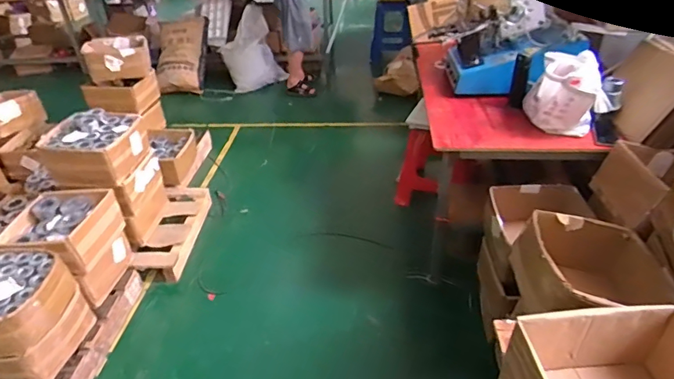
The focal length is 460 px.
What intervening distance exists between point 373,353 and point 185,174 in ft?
4.64

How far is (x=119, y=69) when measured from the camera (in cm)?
247.9

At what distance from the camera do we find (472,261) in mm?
1837

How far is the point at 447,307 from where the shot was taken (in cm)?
184.3

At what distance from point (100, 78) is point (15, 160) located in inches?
24.21

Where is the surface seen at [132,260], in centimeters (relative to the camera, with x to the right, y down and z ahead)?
(-88.4, 30.6, 199.7)

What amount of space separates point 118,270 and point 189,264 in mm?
296

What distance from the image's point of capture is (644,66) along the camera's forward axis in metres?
1.56

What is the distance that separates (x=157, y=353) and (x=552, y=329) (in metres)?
1.43

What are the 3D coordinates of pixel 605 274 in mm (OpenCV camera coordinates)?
(693, 219, 1193)

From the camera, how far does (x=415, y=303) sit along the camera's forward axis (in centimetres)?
193.3

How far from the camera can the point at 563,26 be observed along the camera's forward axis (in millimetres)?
1837

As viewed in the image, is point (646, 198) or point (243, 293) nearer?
point (646, 198)

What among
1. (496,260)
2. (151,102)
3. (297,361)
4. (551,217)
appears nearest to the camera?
(551,217)

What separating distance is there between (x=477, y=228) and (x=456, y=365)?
534mm

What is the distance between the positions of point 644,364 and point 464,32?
134.7 centimetres

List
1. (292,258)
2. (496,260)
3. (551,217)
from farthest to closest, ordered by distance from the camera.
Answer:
(292,258)
(496,260)
(551,217)

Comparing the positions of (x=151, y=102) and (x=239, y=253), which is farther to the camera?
(x=151, y=102)

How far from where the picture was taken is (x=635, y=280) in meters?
1.19

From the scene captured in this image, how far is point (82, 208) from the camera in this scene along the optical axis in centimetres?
181.6

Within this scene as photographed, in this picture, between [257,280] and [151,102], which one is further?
[151,102]

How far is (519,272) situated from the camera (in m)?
1.29

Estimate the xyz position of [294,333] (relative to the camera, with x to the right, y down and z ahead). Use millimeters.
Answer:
(-169, 569, 1825)
